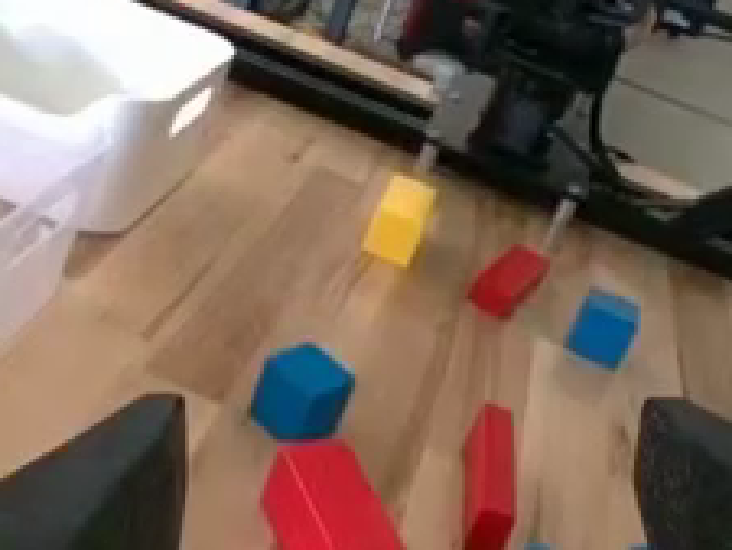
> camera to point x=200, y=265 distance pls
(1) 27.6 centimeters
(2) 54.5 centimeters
2
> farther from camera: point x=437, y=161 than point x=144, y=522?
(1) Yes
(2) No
1
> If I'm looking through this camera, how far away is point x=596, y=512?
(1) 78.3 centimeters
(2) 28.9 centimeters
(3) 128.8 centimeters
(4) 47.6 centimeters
4
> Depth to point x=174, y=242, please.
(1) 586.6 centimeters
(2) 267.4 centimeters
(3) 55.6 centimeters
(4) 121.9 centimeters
3
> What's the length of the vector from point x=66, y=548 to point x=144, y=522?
1.7 centimeters
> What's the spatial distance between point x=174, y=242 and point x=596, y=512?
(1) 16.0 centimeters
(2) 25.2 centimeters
2
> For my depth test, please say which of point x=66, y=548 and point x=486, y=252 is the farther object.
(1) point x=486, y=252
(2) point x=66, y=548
1
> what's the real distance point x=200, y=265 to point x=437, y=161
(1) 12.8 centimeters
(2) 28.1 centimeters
2
